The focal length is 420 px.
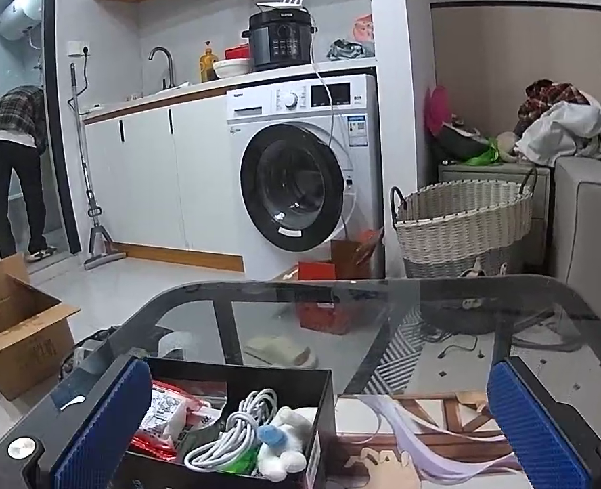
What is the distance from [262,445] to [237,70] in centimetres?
170.6

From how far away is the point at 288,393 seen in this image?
325 millimetres

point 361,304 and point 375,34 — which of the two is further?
point 375,34

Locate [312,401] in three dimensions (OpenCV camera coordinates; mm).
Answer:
(9, 128, 321)

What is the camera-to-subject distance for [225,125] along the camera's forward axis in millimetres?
1733

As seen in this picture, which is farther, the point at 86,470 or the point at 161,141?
the point at 161,141

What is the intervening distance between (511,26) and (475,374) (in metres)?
1.71

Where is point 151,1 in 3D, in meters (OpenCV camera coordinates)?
(-1.017, -1.622, 2.317)

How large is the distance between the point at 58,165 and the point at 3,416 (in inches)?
64.33

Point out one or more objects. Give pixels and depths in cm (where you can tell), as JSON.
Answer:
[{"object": "small white plush toy", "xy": [287, 442], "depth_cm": 23.2}, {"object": "cable", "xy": [229, 429]}]

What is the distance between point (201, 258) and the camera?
2.06 meters

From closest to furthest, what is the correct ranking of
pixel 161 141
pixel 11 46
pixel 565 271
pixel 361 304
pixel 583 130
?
pixel 361 304
pixel 565 271
pixel 583 130
pixel 161 141
pixel 11 46

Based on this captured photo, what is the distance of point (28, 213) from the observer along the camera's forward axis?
2.19 m

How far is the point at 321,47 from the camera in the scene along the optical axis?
185.4cm

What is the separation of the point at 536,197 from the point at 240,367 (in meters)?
1.39

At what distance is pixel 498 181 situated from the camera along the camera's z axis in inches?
53.90

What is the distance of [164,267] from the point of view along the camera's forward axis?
212.6 centimetres

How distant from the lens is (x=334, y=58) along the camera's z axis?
1.50 metres
